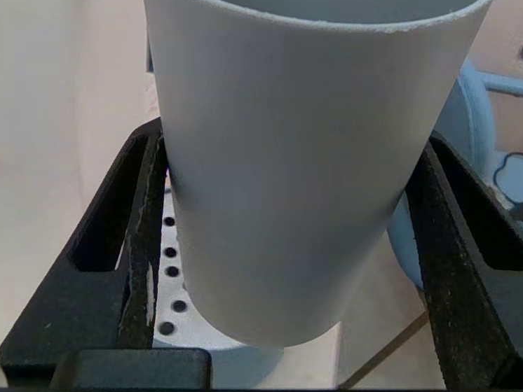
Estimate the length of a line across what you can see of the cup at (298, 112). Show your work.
Actual size ≈ 6.6 cm
Edges: (151, 44), (414, 166)
Size in the image = √((414 − 151)² + (166 − 44)²) = 290 px
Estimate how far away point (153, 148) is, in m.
0.122
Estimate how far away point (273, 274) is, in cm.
12.2
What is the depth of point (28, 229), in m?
0.220
